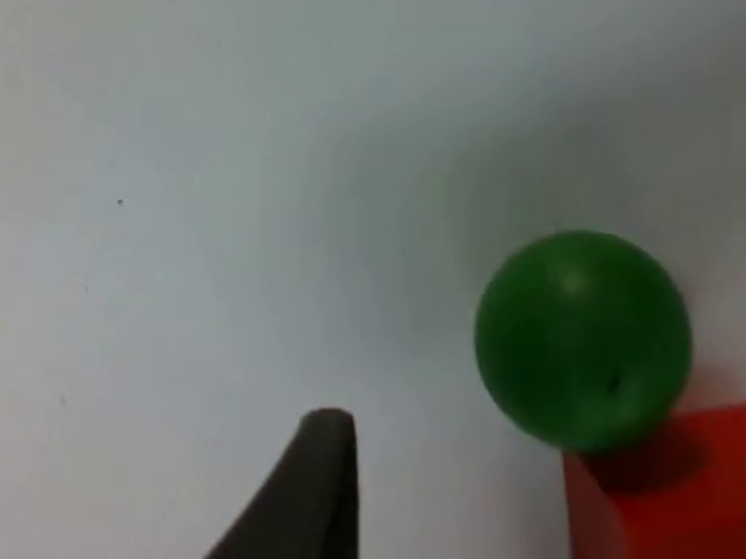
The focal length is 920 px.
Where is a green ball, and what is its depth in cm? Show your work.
Location: (583, 339)
Edges: (484, 290), (682, 389)
Apparent size = √((682 - 484)² + (389 - 290)²) = 221 px
Actual size ≈ 4.4 cm
Distance = focal length × actual size / apparent size = 920 × 4.4 / 221 = 18.3 cm
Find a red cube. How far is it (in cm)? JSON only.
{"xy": [718, 491], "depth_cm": 18.3}
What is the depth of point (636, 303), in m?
0.182
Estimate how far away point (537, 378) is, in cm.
18.0
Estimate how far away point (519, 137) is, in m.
0.214
